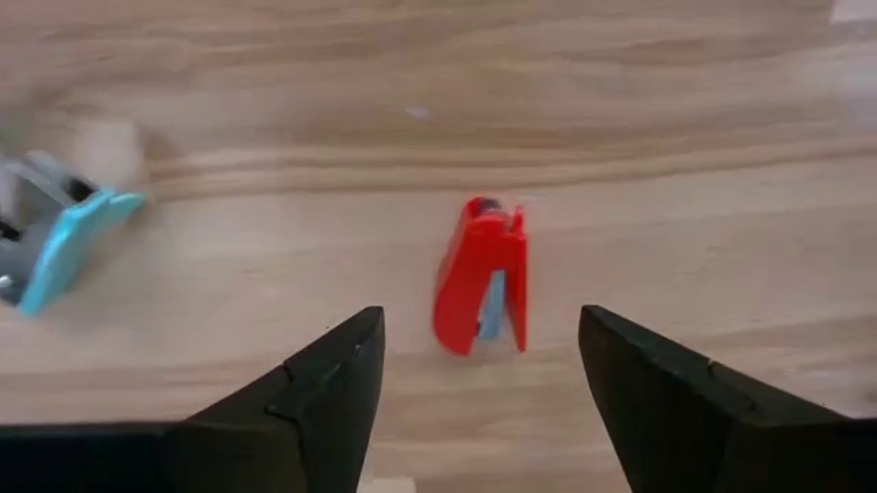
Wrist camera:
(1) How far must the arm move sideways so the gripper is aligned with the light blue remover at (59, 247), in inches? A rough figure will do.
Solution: 4 in left
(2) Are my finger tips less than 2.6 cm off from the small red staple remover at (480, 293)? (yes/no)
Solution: Yes
